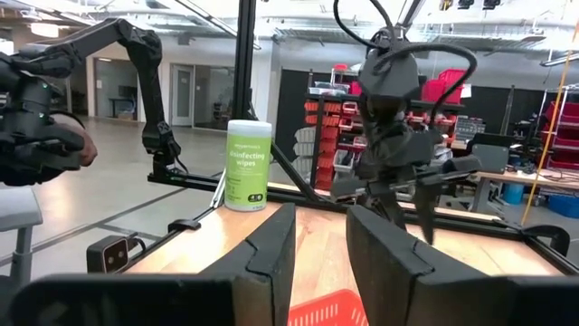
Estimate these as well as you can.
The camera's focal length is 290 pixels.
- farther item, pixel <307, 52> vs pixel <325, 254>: pixel <307, 52>
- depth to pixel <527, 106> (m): 3.64
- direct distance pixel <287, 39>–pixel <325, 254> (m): 5.20
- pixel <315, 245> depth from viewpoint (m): 0.57
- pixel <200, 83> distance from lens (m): 5.36
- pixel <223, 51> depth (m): 5.26
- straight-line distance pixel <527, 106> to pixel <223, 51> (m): 4.68
